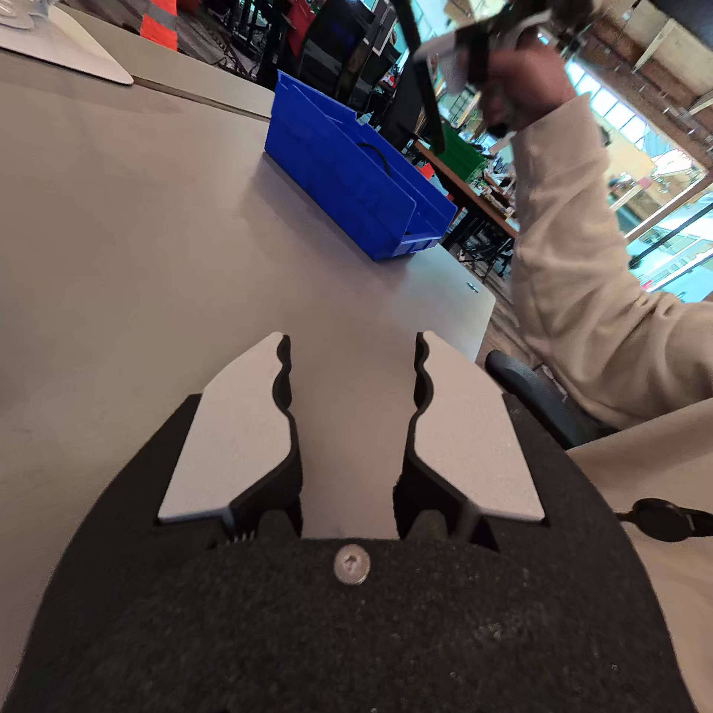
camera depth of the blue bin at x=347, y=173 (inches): 16.5
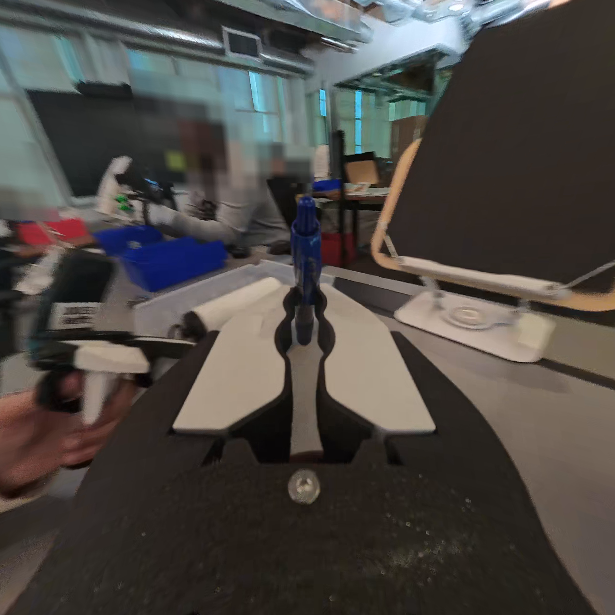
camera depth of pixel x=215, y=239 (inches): 43.7
